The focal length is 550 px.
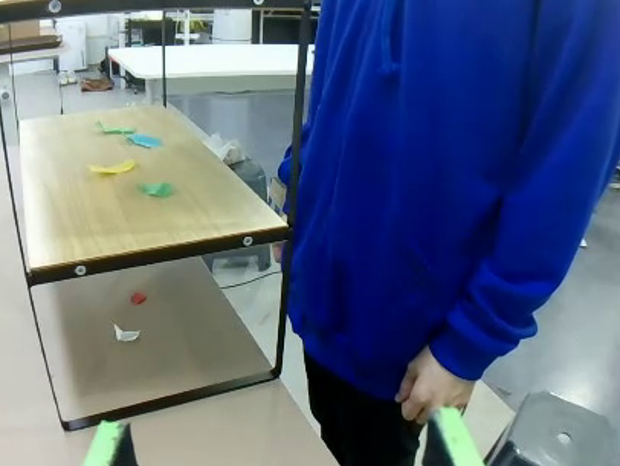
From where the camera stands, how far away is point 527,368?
1858mm

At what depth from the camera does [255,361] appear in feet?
1.75

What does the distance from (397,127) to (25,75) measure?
516.2 cm

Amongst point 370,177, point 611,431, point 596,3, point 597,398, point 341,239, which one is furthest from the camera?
point 597,398

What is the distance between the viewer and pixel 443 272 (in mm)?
545

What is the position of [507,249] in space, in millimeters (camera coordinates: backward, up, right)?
(-493, -14, 185)

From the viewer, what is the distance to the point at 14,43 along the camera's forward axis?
2.12 metres

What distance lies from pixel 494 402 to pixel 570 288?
3.368 ft

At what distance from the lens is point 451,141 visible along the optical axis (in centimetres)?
48.8

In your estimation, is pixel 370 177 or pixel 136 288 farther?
pixel 136 288

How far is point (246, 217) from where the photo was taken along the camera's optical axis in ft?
1.45

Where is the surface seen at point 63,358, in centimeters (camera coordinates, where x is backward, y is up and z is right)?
(-49.6, -12.2, -24.3)

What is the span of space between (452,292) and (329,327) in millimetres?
189

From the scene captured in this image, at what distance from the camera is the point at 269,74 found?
6.124ft

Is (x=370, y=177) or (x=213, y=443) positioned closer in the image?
(x=213, y=443)

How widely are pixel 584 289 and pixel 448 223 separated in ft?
7.35

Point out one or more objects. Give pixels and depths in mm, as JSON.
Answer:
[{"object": "scraps", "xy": [115, 168], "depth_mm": 515}]

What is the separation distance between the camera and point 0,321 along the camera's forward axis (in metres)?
0.53
